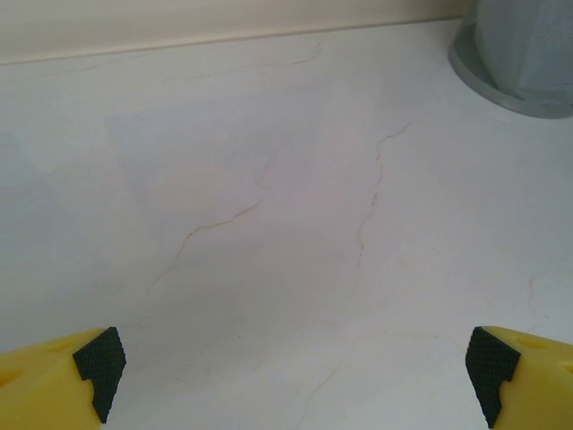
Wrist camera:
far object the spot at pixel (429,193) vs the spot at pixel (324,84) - The spot at pixel (324,84).
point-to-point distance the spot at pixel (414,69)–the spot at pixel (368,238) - 12.2 in.
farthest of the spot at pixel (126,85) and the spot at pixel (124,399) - The spot at pixel (126,85).
